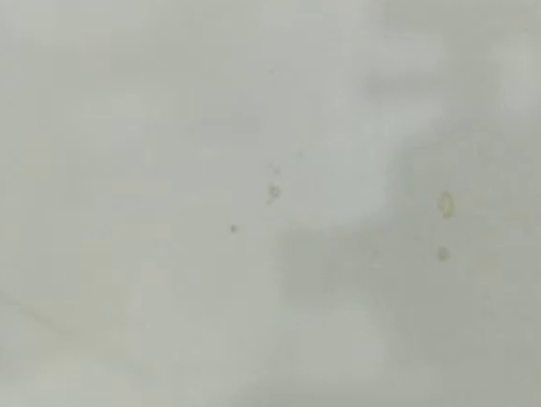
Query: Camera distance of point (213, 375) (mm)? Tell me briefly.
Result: Point (213, 375) is at a depth of 334 millimeters.
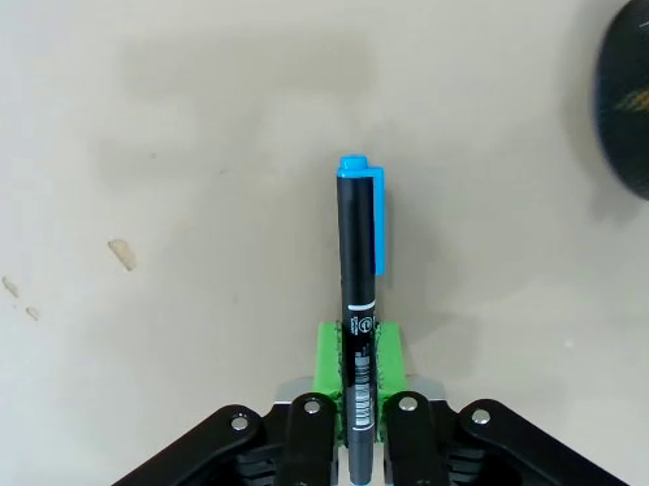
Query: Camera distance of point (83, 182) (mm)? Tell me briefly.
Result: Point (83, 182) is at a depth of 146 millimeters.
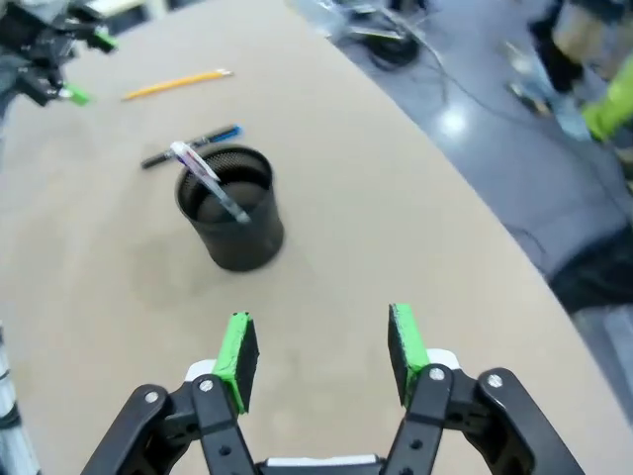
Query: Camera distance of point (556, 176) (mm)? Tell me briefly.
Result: Point (556, 176) is at a depth of 1350 millimeters.
